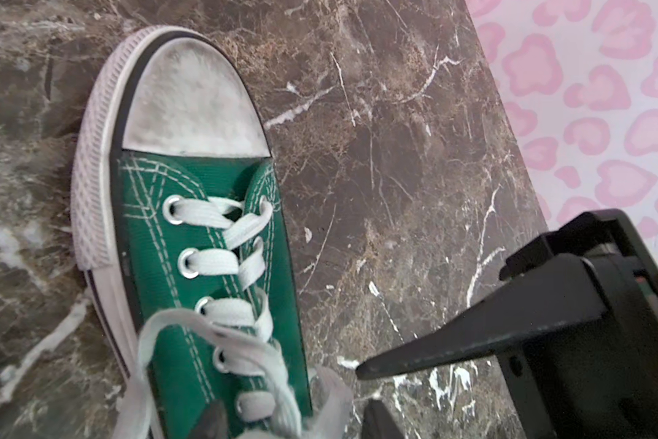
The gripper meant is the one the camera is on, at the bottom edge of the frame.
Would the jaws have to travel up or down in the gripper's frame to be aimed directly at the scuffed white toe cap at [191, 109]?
up

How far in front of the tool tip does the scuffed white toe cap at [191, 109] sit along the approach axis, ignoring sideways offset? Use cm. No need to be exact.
9 cm

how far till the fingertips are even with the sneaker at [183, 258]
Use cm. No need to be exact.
6 cm

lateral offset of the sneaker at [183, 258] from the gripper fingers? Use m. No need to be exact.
left 0.04 m

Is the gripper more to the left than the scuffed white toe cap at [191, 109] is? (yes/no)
no

